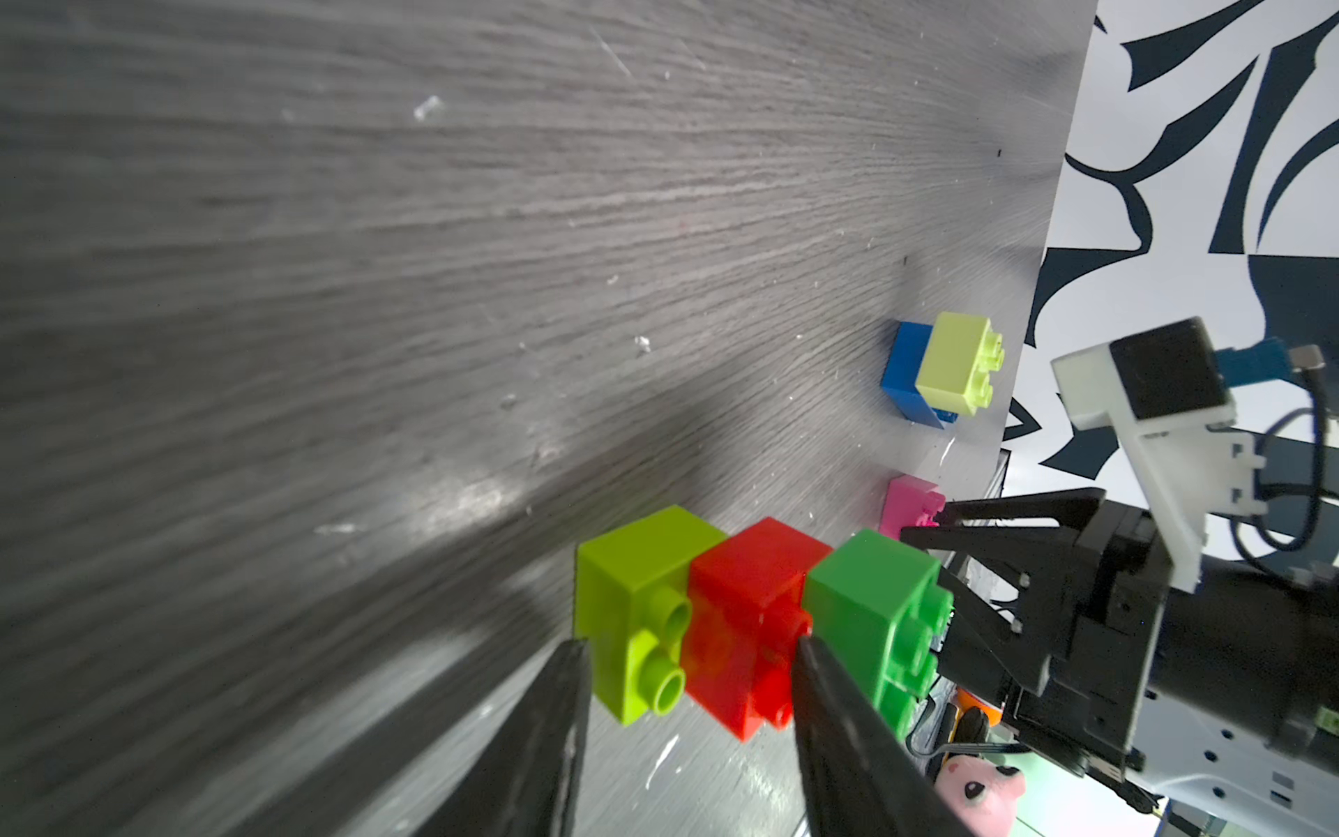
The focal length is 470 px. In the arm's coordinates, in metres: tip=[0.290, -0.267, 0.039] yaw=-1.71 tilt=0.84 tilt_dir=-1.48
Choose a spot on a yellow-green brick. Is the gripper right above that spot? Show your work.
Yellow-green brick: at (639, 580)
Going straight down, the gripper lands at: (681, 666)
Gap right in the picture ≈ -0.006 m
Gap up in the picture ≈ 0.020 m
Picture right, in the arm's axes = (cos(yaw), sin(yaw)) = (cos(-1.71), sin(-1.71)) = (-0.139, -0.990)
Picture up, in the arm's axes = (-sin(yaw), cos(yaw)) = (0.990, -0.139)
Move = gap right * picture right + gap up * picture up = -0.006 * (-0.139, -0.990) + 0.020 * (0.990, -0.139) = (0.021, 0.003) m
Target = tip + move = (0.290, -0.267) + (0.021, 0.003) = (0.311, -0.264) m
Length of the move = sqrt(0.021^2 + 0.003^2) = 0.021 m
Lined up (within 0.02 m)? 0.021 >= 0.02, so no
